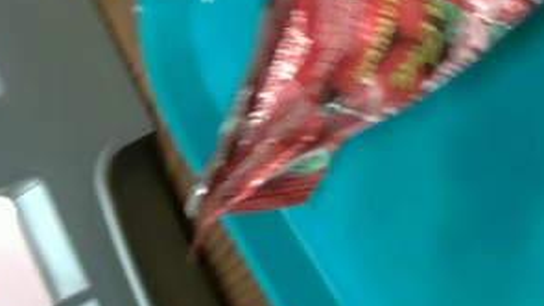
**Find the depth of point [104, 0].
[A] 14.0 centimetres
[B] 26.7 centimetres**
B

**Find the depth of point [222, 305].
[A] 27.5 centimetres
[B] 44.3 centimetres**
A

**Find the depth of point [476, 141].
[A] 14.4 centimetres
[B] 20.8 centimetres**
A

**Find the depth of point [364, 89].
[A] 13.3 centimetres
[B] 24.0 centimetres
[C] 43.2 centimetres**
A

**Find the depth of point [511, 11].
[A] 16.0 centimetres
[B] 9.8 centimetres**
B

